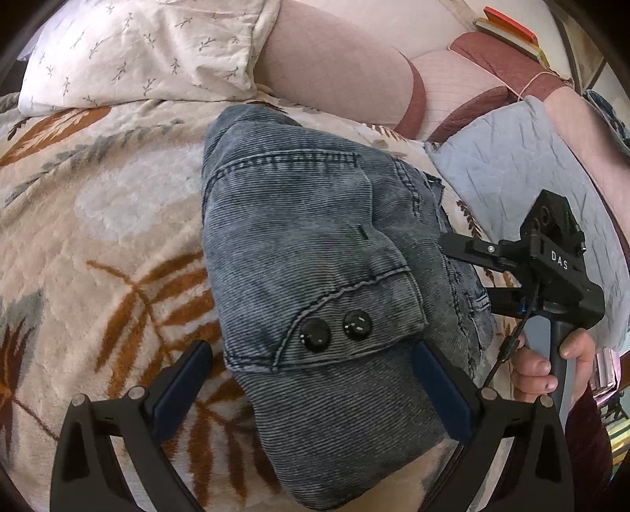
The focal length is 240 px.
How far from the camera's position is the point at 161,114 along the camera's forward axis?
181 millimetres

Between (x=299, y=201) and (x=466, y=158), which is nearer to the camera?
(x=299, y=201)

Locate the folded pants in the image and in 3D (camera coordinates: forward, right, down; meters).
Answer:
[315, 284], at (0.101, 0.002, 0.006)

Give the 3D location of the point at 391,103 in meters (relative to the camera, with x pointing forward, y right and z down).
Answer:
(0.397, 0.168, -0.348)

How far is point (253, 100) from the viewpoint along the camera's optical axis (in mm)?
262

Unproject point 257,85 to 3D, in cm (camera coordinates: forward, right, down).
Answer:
(28.8, -8.2, -28.6)

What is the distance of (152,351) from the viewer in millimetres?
93

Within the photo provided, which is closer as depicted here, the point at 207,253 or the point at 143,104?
the point at 207,253

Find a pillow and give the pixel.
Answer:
(138, 51)

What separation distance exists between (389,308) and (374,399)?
1.61 inches

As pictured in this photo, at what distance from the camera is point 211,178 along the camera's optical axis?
115mm

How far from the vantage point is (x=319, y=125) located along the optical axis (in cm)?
30.0

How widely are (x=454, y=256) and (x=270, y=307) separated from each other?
0.409ft

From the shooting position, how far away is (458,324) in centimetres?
11.9

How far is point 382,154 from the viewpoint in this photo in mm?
148

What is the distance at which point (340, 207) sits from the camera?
0.421 ft

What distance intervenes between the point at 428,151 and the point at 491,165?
0.159 meters

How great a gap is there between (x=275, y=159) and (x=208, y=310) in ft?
0.283

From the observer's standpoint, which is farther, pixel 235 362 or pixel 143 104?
pixel 143 104
